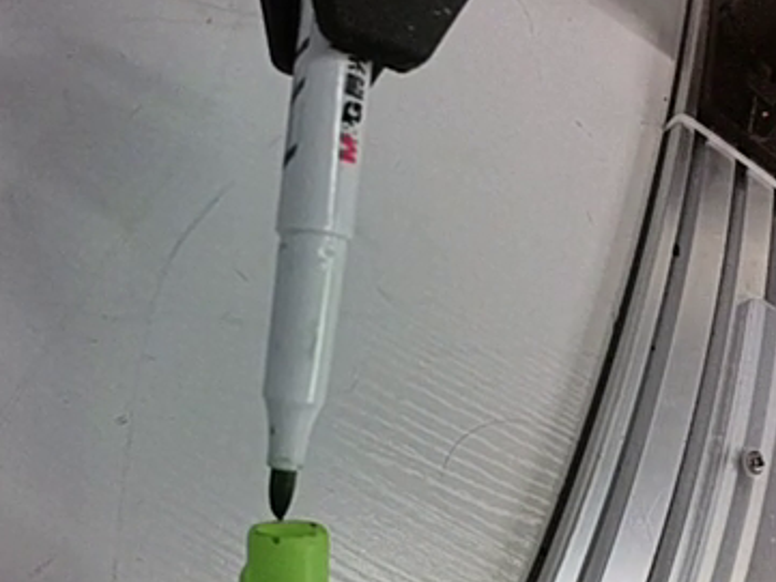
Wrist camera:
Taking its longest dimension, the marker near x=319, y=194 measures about 6cm.
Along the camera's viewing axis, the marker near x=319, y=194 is 9cm out.
